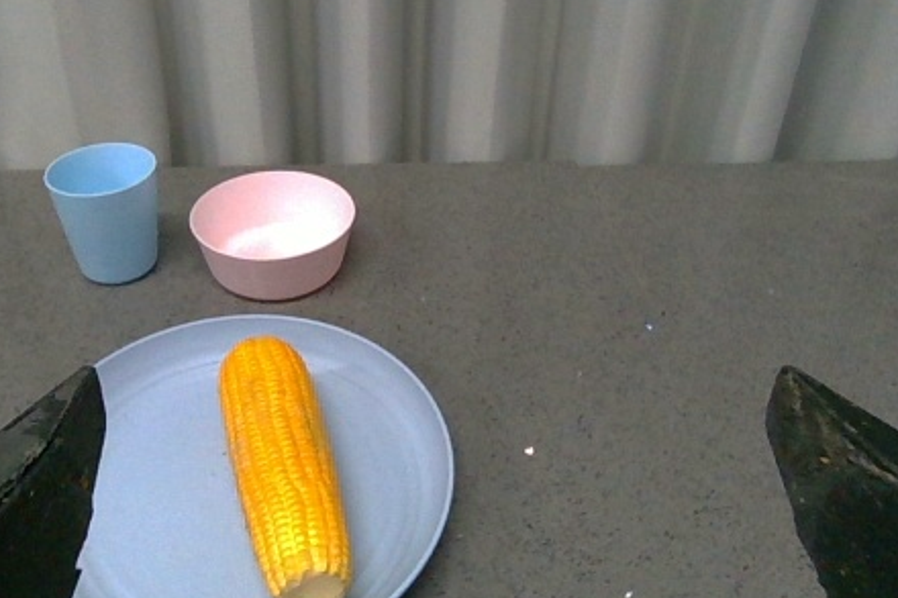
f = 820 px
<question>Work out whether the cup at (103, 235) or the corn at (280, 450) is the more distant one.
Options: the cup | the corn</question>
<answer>the cup</answer>
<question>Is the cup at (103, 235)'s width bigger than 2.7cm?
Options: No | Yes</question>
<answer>Yes</answer>
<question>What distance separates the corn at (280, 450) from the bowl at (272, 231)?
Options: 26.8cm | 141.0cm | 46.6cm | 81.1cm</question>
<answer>26.8cm</answer>
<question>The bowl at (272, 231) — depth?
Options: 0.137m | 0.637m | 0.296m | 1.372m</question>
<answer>0.637m</answer>
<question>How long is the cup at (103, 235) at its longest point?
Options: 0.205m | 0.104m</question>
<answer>0.104m</answer>
